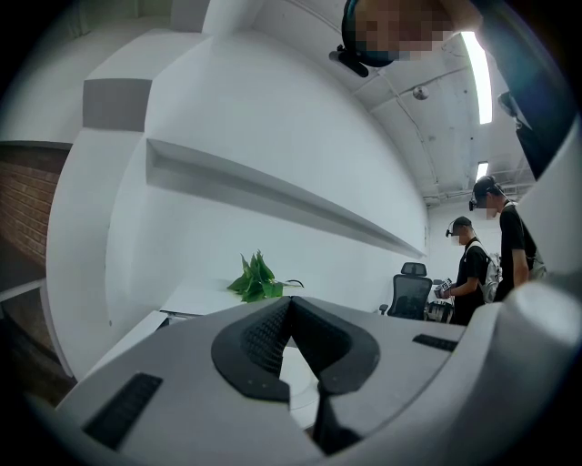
Input: camera to the point at (328, 254) distance pls
(Unit: centimeters)
Output: 106.5 centimetres
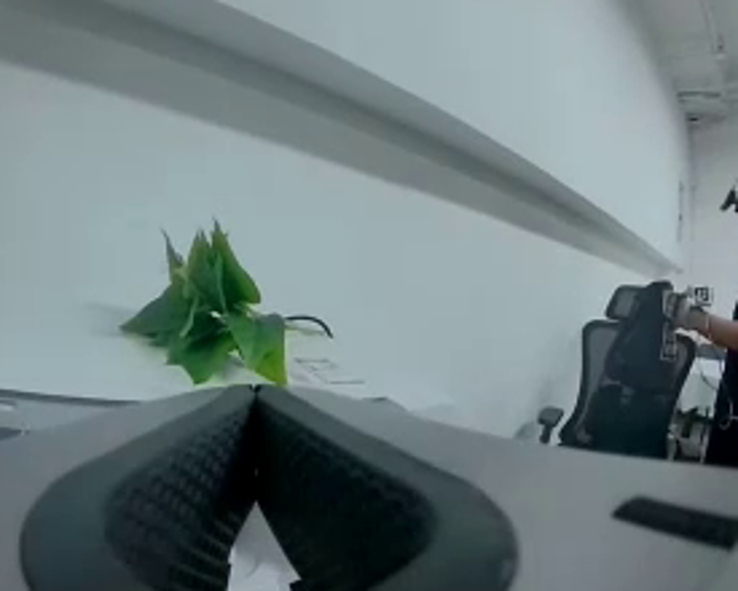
Input: camera to the point at (41, 9) distance pls
(Unit: centimeters)
Output: 41.8 centimetres
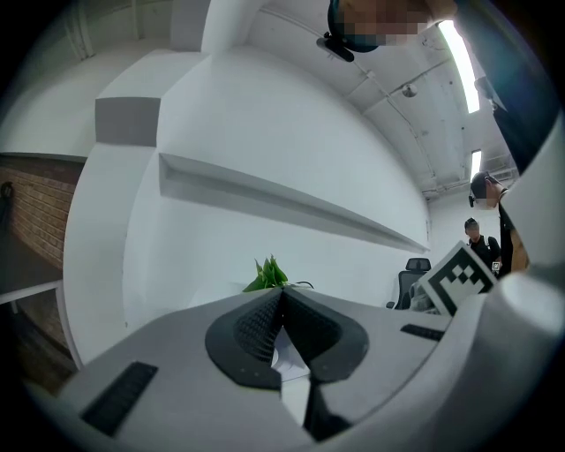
Input: camera to the point at (248, 274) distance pls
(Unit: centimeters)
Output: 71.5 centimetres
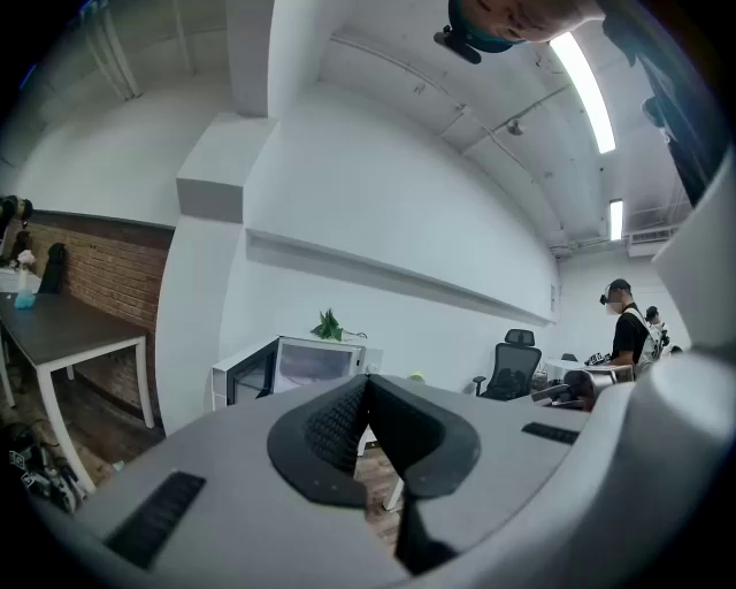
Input: camera to the point at (427, 324) distance pls
(Unit: centimeters)
Output: 147.6 centimetres
